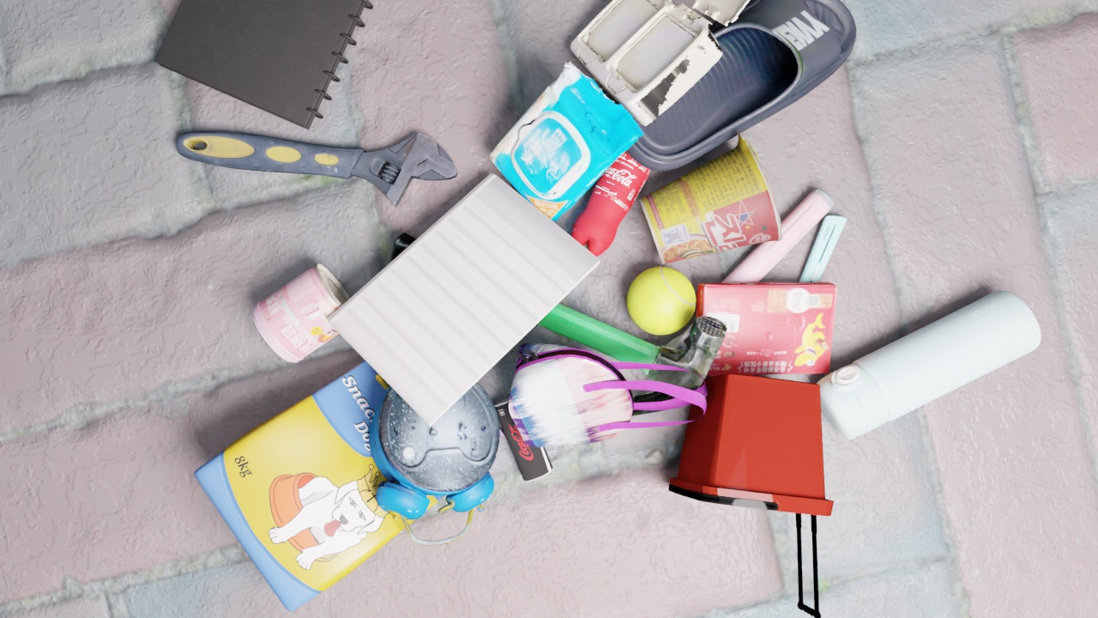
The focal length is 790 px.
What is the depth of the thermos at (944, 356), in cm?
75.4
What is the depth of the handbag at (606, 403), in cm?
71.0
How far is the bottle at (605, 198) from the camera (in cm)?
76.3
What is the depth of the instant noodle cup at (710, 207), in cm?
74.4
